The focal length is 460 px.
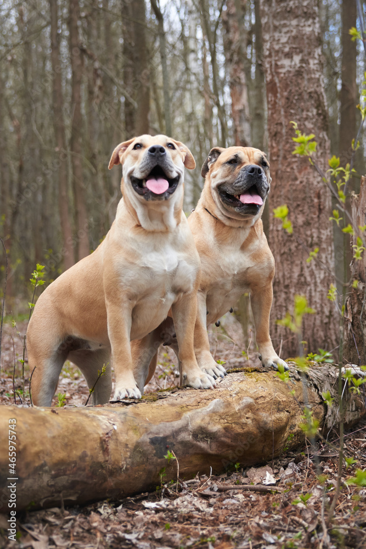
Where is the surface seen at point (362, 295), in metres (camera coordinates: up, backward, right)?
(-0.18, -3.86, 1.50)

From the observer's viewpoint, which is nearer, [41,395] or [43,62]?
[41,395]

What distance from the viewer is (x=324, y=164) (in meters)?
5.27

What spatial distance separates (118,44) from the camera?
1508 cm

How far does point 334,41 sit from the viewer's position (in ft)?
53.5

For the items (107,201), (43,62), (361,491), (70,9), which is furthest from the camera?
(43,62)

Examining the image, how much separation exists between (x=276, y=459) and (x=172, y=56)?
1411 cm

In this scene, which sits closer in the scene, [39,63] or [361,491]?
[361,491]

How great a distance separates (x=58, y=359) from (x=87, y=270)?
2.63 ft

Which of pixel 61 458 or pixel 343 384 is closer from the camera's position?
pixel 61 458

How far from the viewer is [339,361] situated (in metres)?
2.20

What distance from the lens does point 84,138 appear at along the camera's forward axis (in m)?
13.9

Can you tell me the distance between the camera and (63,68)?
16047 mm

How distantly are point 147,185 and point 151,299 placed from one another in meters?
0.82

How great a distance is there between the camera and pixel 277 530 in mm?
2217

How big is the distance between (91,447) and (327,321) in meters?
3.48

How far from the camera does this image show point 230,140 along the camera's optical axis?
10.7m

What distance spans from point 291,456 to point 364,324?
1.27m

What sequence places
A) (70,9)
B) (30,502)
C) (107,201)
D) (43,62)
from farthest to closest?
(43,62) → (107,201) → (70,9) → (30,502)

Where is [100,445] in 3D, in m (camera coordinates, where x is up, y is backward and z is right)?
(-0.89, -2.40, -0.43)

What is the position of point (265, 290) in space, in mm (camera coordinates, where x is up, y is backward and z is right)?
(-130, -3850, 686)

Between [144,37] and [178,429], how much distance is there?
294 inches

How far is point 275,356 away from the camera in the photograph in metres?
3.77
